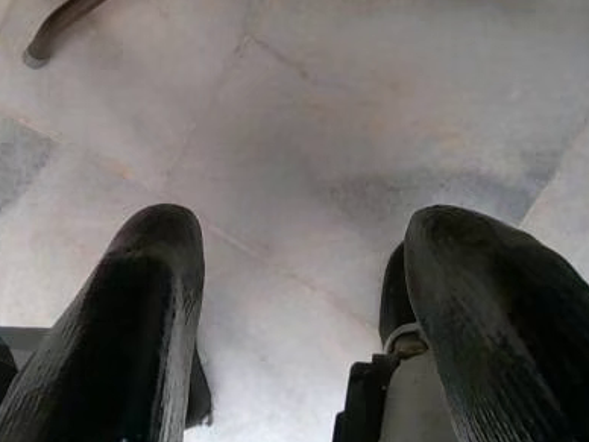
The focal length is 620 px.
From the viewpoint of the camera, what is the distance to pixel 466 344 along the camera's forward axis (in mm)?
79

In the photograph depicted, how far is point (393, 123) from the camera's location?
0.616 metres

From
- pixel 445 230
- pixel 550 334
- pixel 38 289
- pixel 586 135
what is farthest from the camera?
pixel 38 289

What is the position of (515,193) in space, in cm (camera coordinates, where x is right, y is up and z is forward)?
(20.5, 2.7, 60.4)

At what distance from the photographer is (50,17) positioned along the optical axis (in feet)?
1.933

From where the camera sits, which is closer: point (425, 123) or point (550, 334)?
point (550, 334)

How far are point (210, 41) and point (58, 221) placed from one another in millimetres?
262

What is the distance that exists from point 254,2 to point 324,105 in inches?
5.24

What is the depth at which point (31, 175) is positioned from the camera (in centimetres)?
67.3

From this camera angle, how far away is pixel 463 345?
3.14 inches

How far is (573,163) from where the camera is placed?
0.597 m

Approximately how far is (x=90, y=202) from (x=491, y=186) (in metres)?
0.416

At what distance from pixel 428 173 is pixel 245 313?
9.12 inches

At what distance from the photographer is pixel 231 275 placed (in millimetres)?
642

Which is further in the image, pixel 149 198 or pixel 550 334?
pixel 149 198

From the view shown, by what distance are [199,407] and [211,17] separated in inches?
16.11

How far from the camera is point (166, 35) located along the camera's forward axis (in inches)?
25.38

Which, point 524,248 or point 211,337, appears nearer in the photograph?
point 524,248

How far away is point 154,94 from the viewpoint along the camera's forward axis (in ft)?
2.127

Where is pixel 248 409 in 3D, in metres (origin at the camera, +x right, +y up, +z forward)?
(-0.050, -0.194, 0.643)

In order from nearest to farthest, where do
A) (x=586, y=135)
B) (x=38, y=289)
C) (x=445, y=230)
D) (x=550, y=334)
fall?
(x=550, y=334), (x=445, y=230), (x=586, y=135), (x=38, y=289)

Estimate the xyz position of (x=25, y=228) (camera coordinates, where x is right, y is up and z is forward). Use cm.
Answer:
(-31.0, -1.0, 67.6)

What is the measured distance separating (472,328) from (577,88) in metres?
0.585
